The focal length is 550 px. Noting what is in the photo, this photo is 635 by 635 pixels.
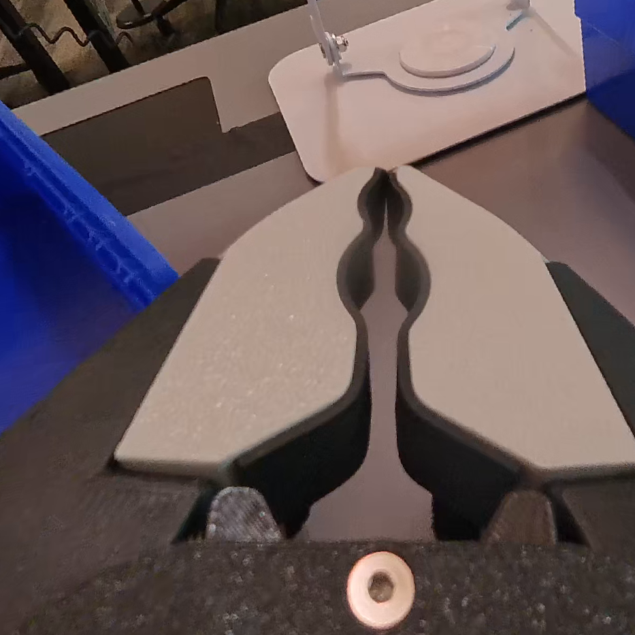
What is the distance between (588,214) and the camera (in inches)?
9.02

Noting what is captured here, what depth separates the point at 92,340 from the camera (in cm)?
27.9

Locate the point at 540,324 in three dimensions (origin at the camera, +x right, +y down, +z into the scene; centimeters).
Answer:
(3.4, 0.0, 8.0)

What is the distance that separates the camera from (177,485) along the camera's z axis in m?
0.069

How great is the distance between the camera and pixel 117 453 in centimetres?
7.2

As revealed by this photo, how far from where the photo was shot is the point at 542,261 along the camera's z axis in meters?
0.090

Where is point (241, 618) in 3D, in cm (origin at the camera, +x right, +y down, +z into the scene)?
(-0.6, 2.4, 5.4)

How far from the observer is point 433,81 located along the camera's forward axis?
30.5cm

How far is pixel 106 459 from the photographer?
0.234 feet

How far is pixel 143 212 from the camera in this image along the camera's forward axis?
0.329 m

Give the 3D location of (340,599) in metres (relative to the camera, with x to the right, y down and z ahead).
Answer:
(0.003, 0.024, 0.054)

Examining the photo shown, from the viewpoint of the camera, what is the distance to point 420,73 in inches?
12.24
